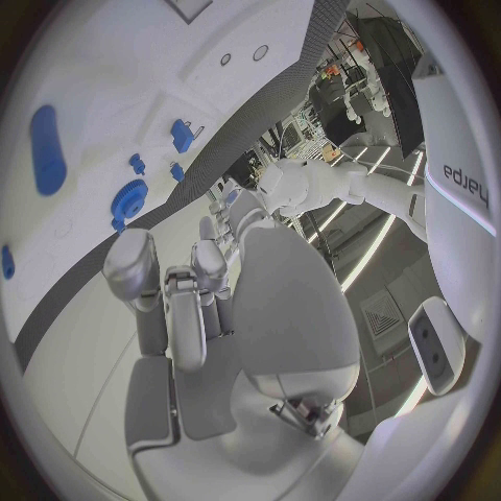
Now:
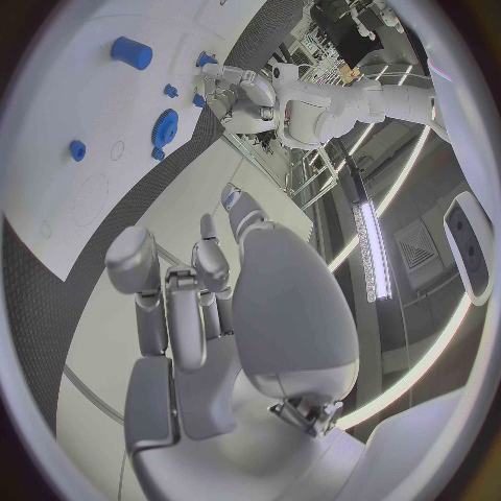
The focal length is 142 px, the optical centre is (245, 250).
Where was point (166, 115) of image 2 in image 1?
[132, 186]
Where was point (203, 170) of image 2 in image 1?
[177, 220]
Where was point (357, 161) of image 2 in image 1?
[327, 233]
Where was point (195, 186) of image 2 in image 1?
[167, 235]
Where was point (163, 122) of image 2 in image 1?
[127, 195]
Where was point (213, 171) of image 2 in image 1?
[188, 224]
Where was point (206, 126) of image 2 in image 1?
[184, 190]
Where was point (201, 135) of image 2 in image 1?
[178, 197]
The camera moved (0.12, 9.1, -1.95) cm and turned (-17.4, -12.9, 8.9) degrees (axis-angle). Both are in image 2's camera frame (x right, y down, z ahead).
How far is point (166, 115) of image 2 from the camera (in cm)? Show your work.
Match in image 1: (132, 186)
Lens distortion: too large to triangulate
Depth by eye: about 17.4 cm
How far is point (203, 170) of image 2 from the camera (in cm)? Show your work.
Match in image 1: (177, 220)
Lens distortion: too large to triangulate
Depth by eye: about 115.1 cm
